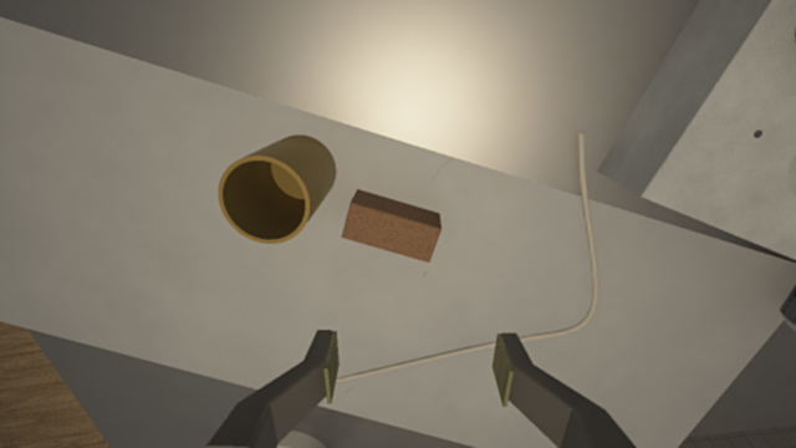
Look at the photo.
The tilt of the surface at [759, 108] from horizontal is 0 degrees.
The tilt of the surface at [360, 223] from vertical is 90 degrees.
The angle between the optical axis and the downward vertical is 22 degrees.
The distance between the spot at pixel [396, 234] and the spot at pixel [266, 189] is 9.4 centimetres.
